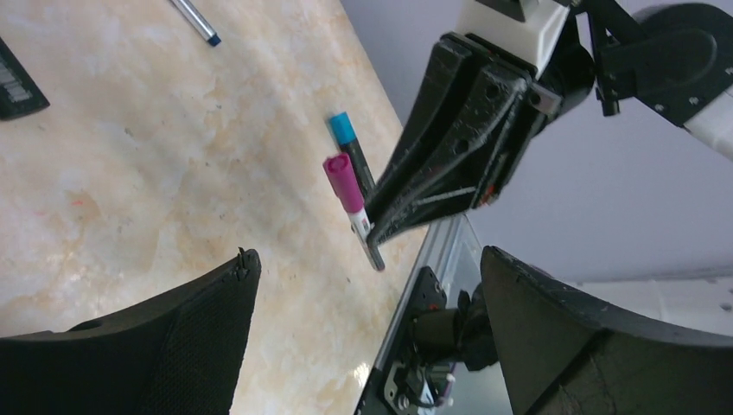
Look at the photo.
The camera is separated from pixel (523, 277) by 11.0 centimeters.
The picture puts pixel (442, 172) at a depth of 21.4 centimeters.
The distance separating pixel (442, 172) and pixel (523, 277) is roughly 11.2 centimeters.
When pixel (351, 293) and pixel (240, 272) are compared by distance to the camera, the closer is pixel (240, 272).
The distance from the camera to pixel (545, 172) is 62.3 centimeters.
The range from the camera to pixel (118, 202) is 22.6 centimeters.
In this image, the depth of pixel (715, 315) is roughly 29.7 centimeters.
